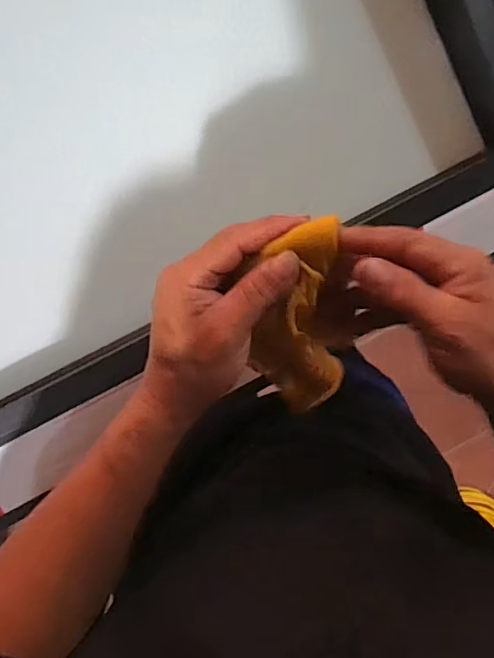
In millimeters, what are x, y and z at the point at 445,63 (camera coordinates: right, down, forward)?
(185, -248, 455)

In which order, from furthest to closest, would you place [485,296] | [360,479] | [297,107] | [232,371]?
[297,107], [360,479], [232,371], [485,296]

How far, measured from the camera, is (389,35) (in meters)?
0.448

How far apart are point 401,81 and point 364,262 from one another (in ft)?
0.864

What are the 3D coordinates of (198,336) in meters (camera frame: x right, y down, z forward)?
(-0.026, 0.003, 0.310)

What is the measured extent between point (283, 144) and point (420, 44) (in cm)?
15.4

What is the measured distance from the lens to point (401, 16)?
446 mm

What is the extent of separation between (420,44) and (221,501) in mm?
441

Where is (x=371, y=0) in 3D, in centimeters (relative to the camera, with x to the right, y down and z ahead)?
(11.2, -29.4, 44.0)

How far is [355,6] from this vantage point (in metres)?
0.441

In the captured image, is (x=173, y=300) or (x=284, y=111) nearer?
(x=173, y=300)

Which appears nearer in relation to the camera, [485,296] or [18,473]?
[485,296]

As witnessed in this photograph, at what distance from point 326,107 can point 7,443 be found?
1.331 feet

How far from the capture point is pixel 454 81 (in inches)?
18.00

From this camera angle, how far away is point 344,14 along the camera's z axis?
445 mm

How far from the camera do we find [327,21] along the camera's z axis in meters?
0.449

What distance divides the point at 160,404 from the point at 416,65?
0.378 m

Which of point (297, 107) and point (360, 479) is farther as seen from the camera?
point (297, 107)

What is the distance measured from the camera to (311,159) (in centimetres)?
50.5

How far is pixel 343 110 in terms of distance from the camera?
482mm

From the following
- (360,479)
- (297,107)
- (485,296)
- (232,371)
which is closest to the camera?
(485,296)

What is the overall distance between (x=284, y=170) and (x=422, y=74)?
155 millimetres

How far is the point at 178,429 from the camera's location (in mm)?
336
